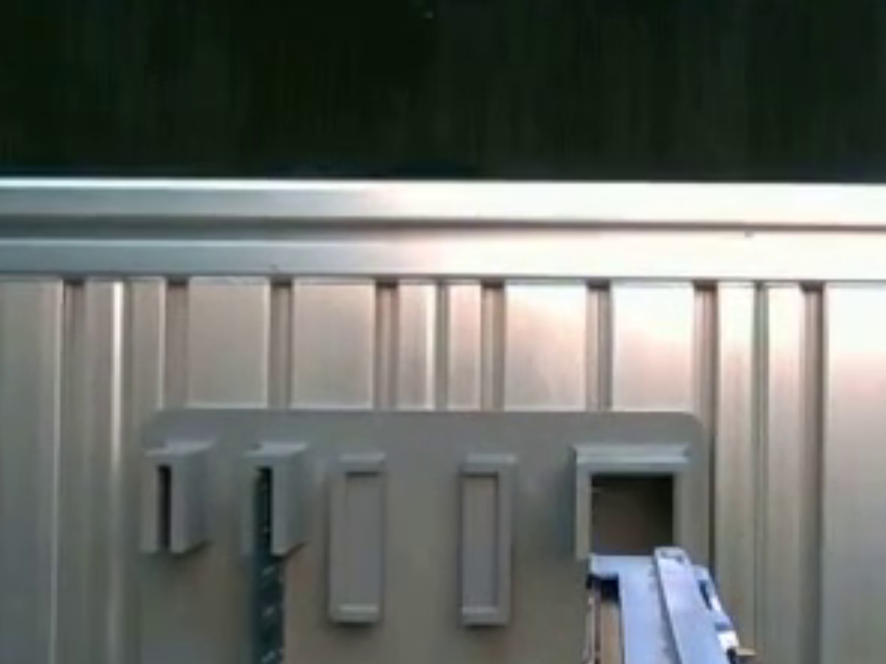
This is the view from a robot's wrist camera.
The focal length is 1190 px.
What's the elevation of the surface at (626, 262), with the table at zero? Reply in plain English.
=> Its height is 0.0 centimetres.
